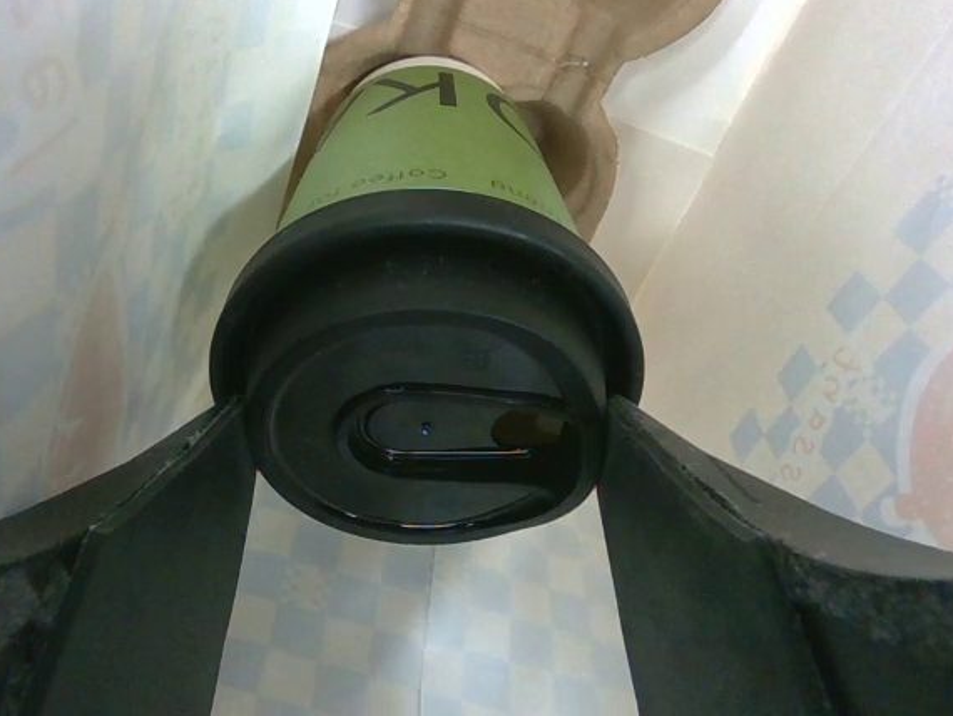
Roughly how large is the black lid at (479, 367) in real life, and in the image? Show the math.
Actual span: about 8.6 cm
Opposite edges: (211, 367), (639, 367)
Span in pixels = 639 - 211 = 428 px
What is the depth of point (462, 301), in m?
0.127
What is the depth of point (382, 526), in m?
0.152
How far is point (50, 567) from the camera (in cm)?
7.1
